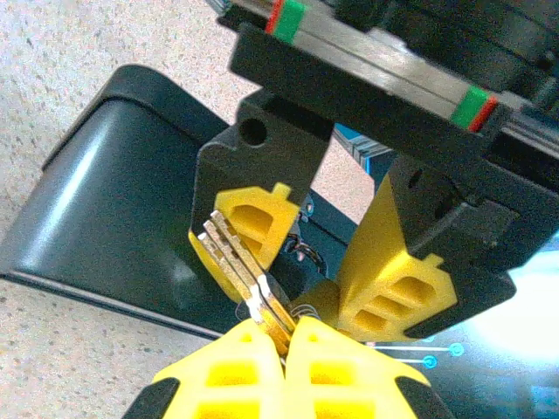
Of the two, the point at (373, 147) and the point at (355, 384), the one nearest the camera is the point at (355, 384).
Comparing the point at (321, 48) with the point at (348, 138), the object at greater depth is the point at (348, 138).
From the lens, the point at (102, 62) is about 29 cm away.
